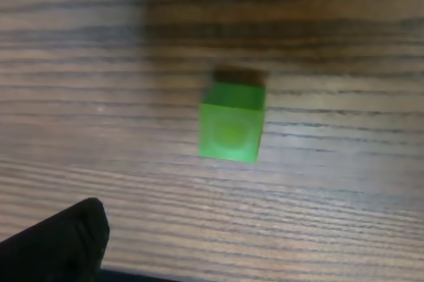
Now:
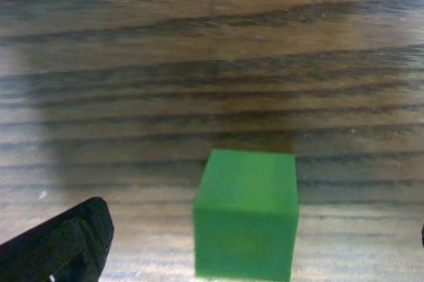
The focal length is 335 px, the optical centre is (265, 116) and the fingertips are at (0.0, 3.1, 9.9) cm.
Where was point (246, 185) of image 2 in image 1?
[233, 99]
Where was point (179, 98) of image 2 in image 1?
[195, 46]
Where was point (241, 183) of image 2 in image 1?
[230, 98]
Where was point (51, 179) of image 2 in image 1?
[107, 98]
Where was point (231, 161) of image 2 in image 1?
[226, 89]
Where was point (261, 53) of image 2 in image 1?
[247, 20]
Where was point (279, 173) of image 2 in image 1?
[254, 95]
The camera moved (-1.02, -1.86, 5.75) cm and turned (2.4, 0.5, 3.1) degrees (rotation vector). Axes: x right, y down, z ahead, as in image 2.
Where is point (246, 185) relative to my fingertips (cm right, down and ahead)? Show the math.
Same point in image 1: (233, 99)
Lens distortion: small
With the camera's turn undone = (233, 99) rotated by (-2.4, -0.5, -3.1) degrees = (230, 115)
Disparity in y = 115 - 185 = -70 px
Pixels from centre = 115 - 116 = -1 px
Depth = (focal length · move down - pixels from centre · move ahead) / disparity = (335 · (-1.86) - (-1) · 5.75) / (-70) = (-623.1 - (-5.75)) / (-70) = -617.35 / (-70) = 8.8 cm
Right of the camera = (x - centre x) · depth / focal length = (246 - 265) · 8.8 / 335 = -0.5 cm
Down from the camera = (y - centre y) · depth / focal length = (185 - 116) · 8.8 / 335 = 1.8 cm
Offset = (right, down, depth) - fingertips = (-0.5, 1.8, 8.8) - (0.0, 3.1, 9.9) = (-0.5, -1.3, -1.1) cm
Between the fingers? maybe
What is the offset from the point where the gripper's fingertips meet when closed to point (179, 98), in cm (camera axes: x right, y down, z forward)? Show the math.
Same point in image 1: (195, 46)
Lens distortion: small
With the camera's turn undone = (195, 46) rotated by (-2.4, -0.5, -3.1) degrees = (189, 64)
Disparity in y = 64 - 98 = -34 px
Pixels from centre = 64 - 116 = -52 px
Depth = (focal length · move down - pixels from centre · move ahead) / disparity = (335 · (-1.86) - (-52) · 5.75) / (-34) = (-623.1 - (-299)) / (-34) = -324.1 / (-34) = 9.5 cm
Right of the camera = (x - centre x) · depth / focal length = (179 - 265) · 9.5 / 335 = -2.4 cm
Down from the camera = (y - centre y) · depth / focal length = (98 - 116) · 9.5 / 335 = -0.5 cm
Offset = (right, down, depth) - fingertips = (-2.4, -0.5, 9.5) - (0.0, 3.1, 9.9) = (-2.4, -3.6, -0.4) cm
Between the fingers? no
